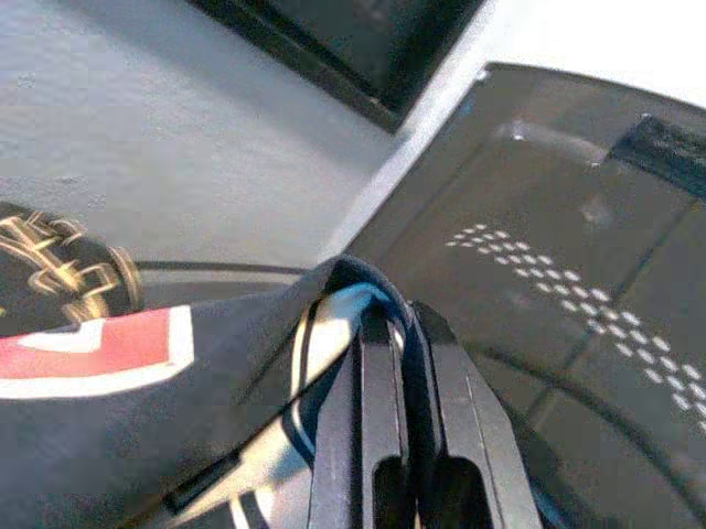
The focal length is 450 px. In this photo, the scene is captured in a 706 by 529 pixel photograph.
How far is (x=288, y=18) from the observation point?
0.503 m

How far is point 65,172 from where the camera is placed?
446mm

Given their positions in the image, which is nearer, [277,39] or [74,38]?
[74,38]

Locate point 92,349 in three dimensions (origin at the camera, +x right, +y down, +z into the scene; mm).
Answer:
(-73, 26, 124)

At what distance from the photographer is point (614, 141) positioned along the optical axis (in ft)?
1.174

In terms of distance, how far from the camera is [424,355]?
83mm

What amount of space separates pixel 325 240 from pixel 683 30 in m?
0.514

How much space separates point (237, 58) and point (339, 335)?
0.463 meters

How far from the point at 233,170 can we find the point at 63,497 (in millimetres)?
480

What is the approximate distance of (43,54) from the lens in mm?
386

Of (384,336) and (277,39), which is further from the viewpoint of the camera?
(277,39)

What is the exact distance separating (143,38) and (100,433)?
1.417 ft

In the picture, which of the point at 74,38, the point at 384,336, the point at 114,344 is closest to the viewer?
the point at 384,336

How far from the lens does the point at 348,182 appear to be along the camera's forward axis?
0.656 metres

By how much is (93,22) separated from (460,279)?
1.311 ft

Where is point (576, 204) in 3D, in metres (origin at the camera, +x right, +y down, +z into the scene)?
(0.183, -0.044, 0.364)

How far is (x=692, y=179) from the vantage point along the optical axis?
322 mm

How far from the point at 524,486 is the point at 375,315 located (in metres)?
0.043

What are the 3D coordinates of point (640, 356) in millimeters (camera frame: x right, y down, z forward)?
(203, 69, 312)

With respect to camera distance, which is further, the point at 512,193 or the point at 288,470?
the point at 512,193

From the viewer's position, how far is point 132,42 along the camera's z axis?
419 millimetres

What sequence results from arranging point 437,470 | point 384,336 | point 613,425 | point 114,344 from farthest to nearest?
point 613,425 > point 114,344 > point 384,336 > point 437,470

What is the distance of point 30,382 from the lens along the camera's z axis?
11.9 cm
